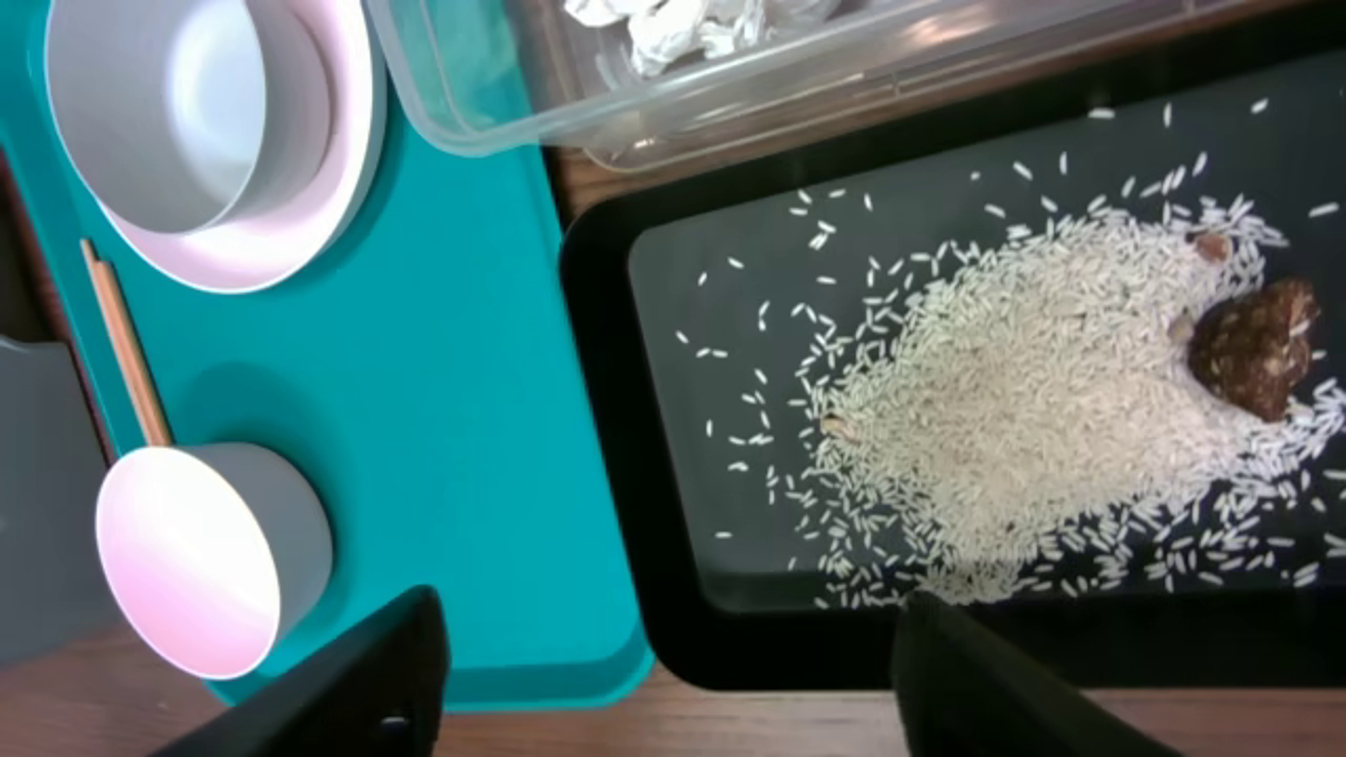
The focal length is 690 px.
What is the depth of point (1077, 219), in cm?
22.2
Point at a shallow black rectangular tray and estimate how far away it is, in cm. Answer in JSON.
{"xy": [1250, 638], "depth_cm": 21.5}
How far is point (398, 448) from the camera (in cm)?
33.2
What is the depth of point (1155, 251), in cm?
21.6
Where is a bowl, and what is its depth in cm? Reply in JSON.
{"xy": [190, 95], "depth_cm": 32.2}
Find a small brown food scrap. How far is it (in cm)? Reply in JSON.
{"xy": [1250, 350], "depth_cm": 19.4}
